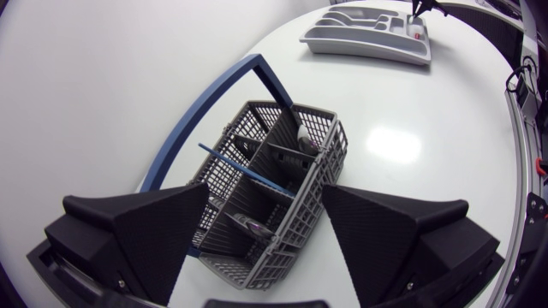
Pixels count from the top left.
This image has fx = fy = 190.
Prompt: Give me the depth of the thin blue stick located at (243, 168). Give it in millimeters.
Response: Estimated at 214mm.

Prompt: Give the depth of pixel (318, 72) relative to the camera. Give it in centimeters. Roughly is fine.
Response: Its depth is about 46cm.

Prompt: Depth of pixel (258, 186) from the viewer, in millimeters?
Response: I'd say 231mm.

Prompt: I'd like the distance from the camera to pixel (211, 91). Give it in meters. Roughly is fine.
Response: Roughly 0.16m from the viewpoint.

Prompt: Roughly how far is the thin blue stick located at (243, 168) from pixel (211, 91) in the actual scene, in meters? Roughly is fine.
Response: I get 0.09m.

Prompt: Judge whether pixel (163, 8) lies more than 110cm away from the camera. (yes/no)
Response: no

